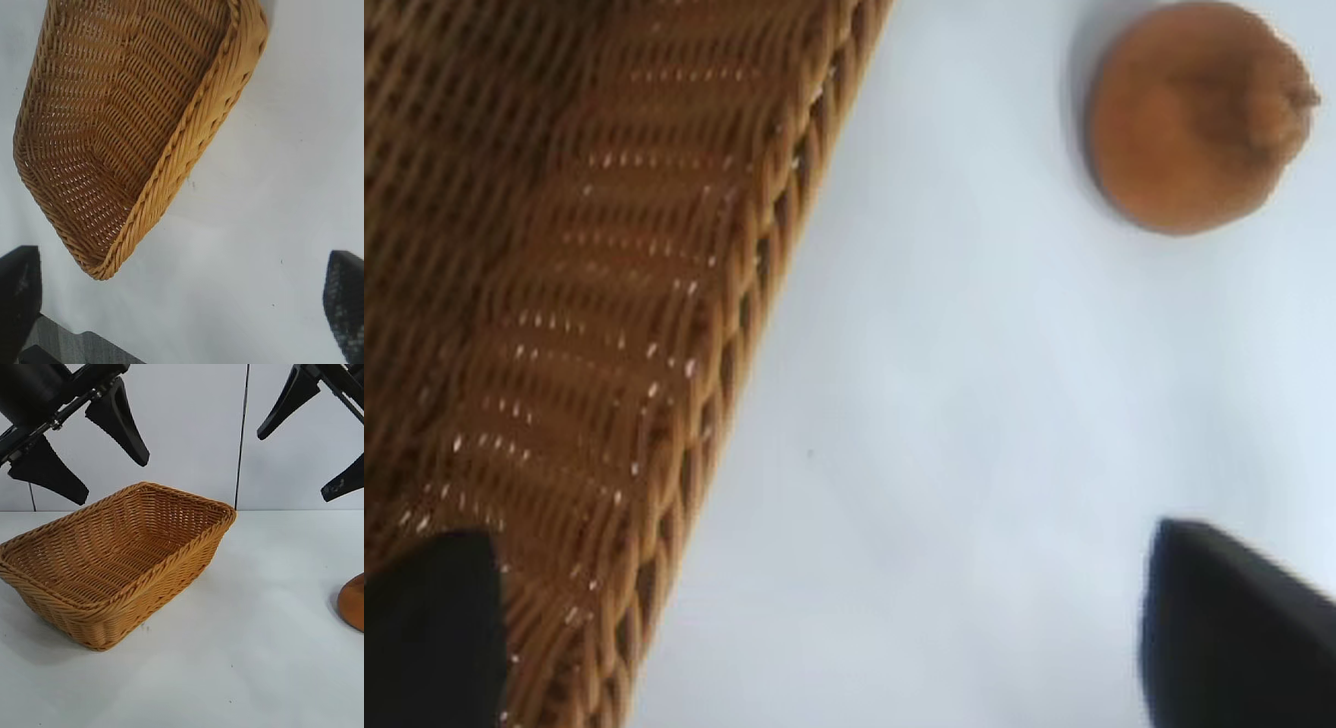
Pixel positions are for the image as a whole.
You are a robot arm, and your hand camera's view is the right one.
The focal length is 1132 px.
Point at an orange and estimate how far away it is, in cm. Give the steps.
Position in the image: (1194, 113)
Edge pixels: (1100, 58), (1281, 175)
Apparent span = sqrt((1281 - 1100)^2 + (175 - 58)^2) = 216 px
Real span: about 8.1 cm
Distance = focal length * real span / apparent span = 1132 * 8.1 / 216 = 42.4 cm
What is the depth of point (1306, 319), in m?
0.536
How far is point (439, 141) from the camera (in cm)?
28.4
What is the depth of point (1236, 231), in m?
0.500
